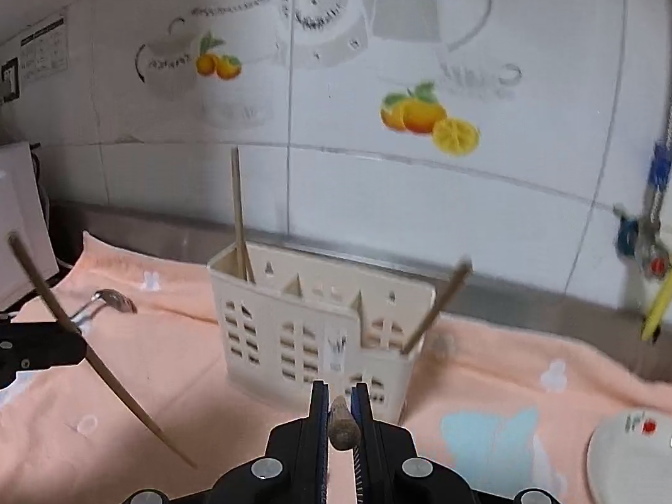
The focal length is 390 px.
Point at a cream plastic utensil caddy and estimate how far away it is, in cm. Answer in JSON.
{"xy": [333, 321], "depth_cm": 29.7}
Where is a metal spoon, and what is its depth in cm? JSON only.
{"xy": [113, 299], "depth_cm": 47.3}
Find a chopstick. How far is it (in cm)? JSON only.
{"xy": [414, 339], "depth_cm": 27.8}
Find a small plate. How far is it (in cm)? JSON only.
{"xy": [641, 458], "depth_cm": 30.0}
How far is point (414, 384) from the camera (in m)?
0.42
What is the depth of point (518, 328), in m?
0.39
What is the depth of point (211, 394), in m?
0.39
